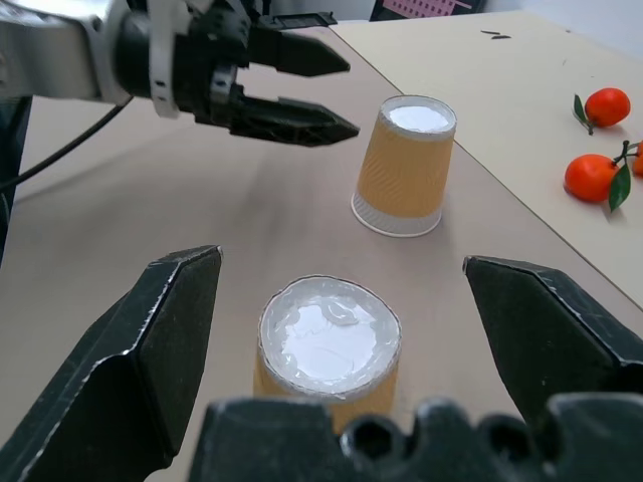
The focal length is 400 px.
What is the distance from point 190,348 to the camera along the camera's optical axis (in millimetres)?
77

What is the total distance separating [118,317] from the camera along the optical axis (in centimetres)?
6.3

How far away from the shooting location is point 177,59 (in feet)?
0.70

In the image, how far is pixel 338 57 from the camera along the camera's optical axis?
0.28m

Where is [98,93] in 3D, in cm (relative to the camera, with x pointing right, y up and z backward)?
(-13.0, 8.7, -23.5)

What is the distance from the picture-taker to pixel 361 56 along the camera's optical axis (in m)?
0.57

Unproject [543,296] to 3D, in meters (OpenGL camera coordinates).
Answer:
(0.041, -0.010, -0.072)

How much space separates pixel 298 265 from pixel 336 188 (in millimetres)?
94

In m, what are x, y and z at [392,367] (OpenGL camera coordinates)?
(0.027, -0.046, -0.142)

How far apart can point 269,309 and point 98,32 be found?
17.5 cm

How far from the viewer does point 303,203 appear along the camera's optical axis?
324 millimetres

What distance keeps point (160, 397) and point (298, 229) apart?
0.24 m

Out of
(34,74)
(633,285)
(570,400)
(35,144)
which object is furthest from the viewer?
(35,144)

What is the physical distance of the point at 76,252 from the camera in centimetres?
27.1

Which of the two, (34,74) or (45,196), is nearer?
(34,74)

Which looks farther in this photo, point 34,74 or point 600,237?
point 600,237

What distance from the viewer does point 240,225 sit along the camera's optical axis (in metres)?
0.30

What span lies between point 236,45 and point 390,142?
0.11 meters

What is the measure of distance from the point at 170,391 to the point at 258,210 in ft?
0.83

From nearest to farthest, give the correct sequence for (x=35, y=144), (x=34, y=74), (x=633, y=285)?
(x=34, y=74)
(x=633, y=285)
(x=35, y=144)

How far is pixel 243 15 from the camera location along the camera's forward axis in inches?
8.79

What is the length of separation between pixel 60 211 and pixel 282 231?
0.554 feet
